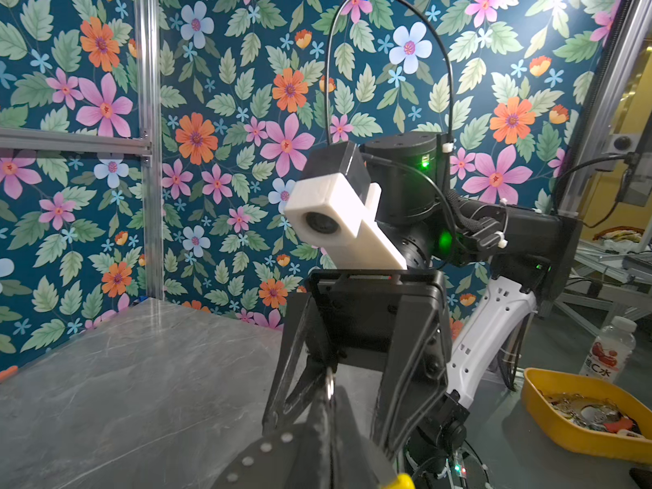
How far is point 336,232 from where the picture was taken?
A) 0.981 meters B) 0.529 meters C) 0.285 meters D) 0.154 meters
D)
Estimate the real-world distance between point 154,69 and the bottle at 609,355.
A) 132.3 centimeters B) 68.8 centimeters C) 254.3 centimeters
A)
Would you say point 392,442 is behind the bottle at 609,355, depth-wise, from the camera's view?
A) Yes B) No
B)
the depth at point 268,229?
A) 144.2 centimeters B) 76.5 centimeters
B)
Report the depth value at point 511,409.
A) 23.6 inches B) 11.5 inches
A)
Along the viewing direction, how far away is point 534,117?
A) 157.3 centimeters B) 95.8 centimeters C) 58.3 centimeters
C)
